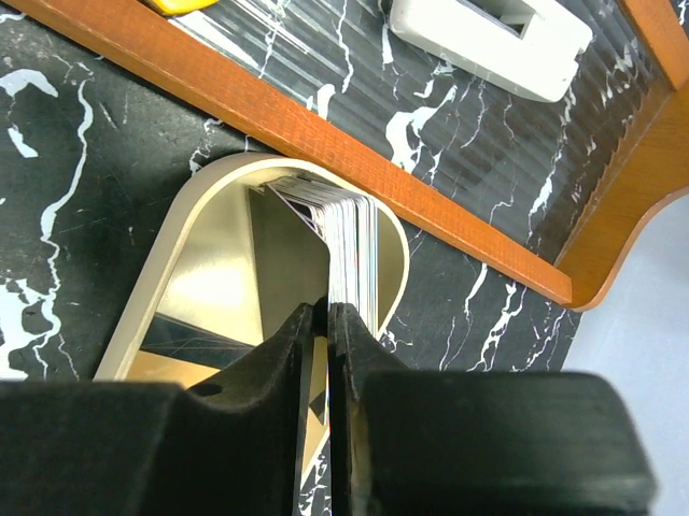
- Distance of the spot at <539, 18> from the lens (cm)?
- Somewhere near 19.4cm.
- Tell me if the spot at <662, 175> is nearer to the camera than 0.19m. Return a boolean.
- False
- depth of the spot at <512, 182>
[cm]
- Somewhere near 27.0cm.
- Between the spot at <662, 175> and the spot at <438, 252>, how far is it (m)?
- Estimated: 0.168m.
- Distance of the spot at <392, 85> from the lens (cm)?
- It's about 20.7cm away.
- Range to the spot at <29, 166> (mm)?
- Its depth is about 149mm.
